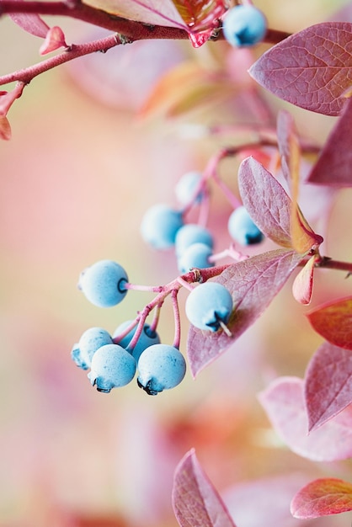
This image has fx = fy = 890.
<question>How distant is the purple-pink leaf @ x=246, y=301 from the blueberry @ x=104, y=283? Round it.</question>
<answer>0.04 meters</answer>
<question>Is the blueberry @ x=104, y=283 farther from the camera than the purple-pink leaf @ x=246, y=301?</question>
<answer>yes</answer>
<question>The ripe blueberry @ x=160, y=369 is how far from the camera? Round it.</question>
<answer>0.20 meters</answer>
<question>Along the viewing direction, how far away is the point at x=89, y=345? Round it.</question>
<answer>0.21 meters</answer>
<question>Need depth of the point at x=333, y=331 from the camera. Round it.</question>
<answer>0.20 meters</answer>
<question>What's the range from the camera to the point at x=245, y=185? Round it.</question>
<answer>0.20 meters</answer>
